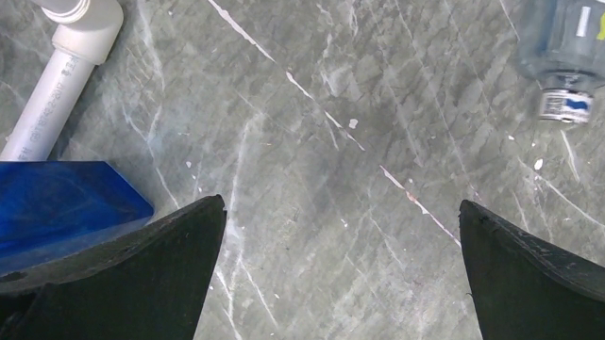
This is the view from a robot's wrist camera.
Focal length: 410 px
If this image is rotated 90 degrees counterclockwise, would the cap @ (565, 104) end up above or below the gripper?
A: below
B: above
Answer: B
Turn this photo upside down. Is the gripper then to the right or left of the cap @ (565, 104)?
A: right
B: left
Answer: A
